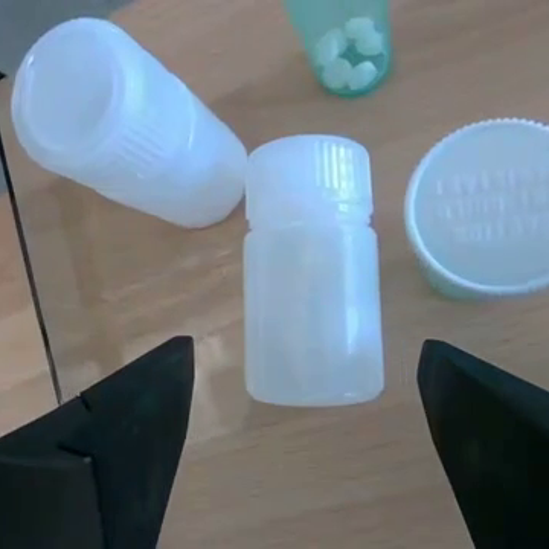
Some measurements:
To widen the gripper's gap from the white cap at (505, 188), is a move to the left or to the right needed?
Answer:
left
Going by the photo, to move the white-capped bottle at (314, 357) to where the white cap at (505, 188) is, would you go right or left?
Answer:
right
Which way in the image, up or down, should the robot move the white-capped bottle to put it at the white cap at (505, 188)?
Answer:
up
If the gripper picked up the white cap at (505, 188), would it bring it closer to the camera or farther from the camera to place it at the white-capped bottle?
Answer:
farther
